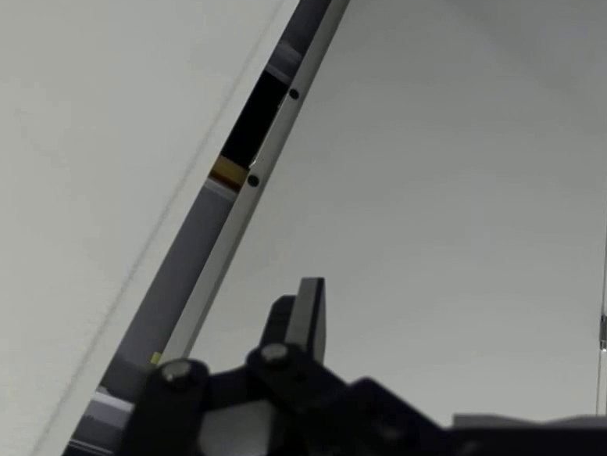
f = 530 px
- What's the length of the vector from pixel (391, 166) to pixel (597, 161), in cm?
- 51.6 cm
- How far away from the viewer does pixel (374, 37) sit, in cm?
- Looks like 82.4 cm.
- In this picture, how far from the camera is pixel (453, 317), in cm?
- Roughly 73.3 cm from the viewpoint.
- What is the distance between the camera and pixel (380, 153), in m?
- The depth is 0.760 m.
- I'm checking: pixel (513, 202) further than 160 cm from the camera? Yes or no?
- no
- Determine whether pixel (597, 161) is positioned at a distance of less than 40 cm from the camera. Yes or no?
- no
